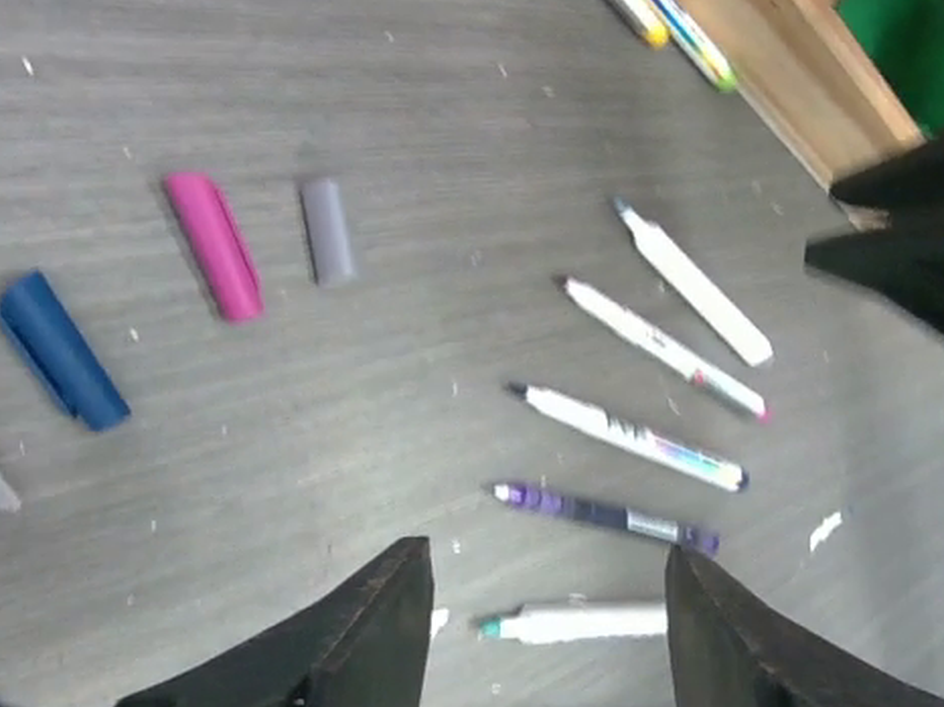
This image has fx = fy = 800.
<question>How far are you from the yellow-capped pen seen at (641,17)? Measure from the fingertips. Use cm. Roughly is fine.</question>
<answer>approx. 27 cm</answer>
